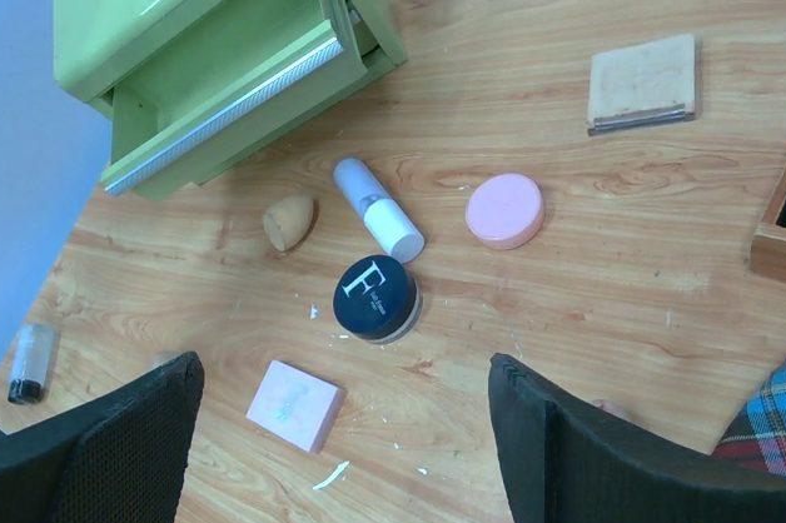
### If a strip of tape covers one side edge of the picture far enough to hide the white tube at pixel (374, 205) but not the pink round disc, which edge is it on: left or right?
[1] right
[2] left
[2] left

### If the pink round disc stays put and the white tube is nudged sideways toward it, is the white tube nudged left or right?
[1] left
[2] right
[2] right

